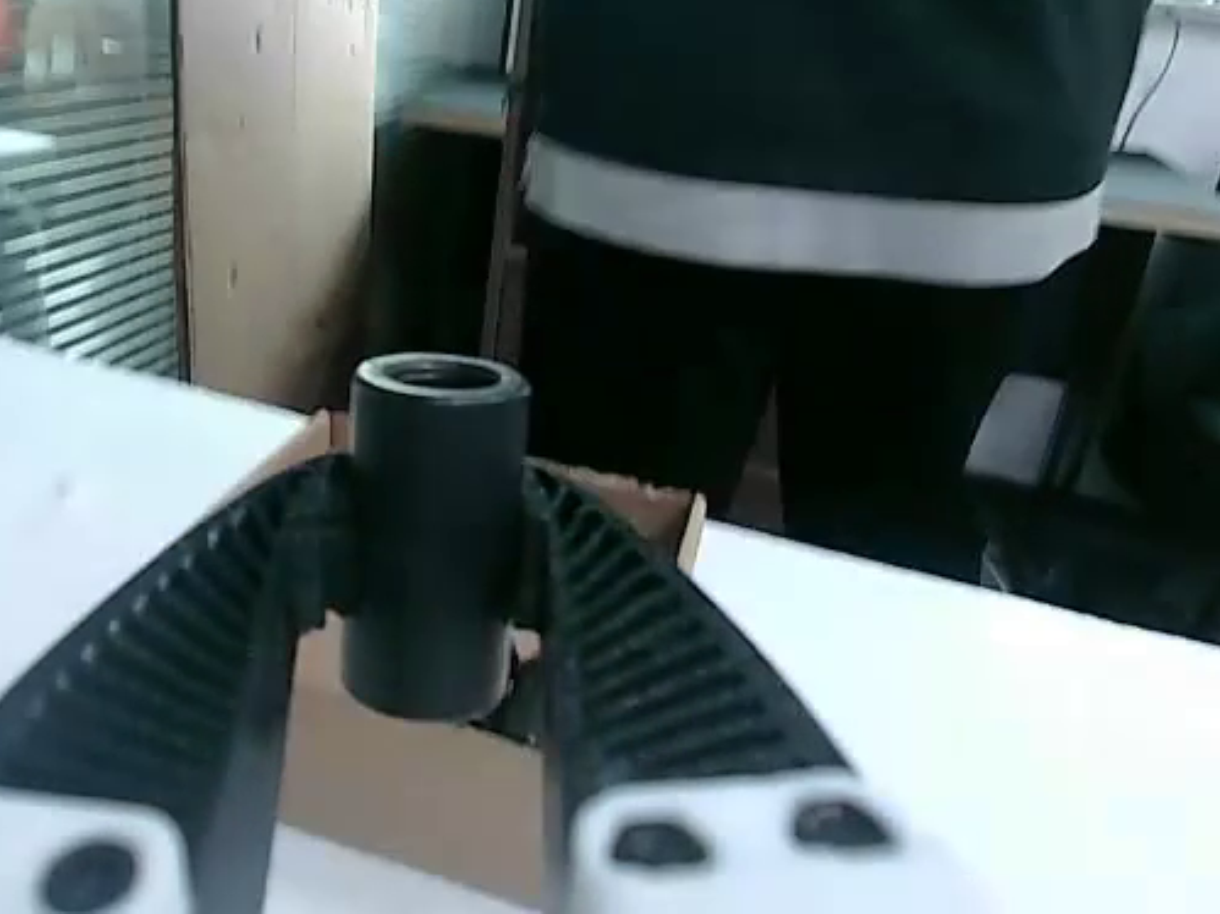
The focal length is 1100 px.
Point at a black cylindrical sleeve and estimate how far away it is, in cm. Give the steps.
Location: (441, 524)
Edge pixels: (431, 719), (442, 355)
Apparent size = sqrt((442 - 431)^2 + (719 - 355)^2) = 364 px
Real size ≈ 4.5 cm
Distance from the camera = focal length * real size / apparent size = 1100 * 4.5 / 364 = 13.6 cm
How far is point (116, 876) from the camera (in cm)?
7.2
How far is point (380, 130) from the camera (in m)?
1.511
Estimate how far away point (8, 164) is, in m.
1.015
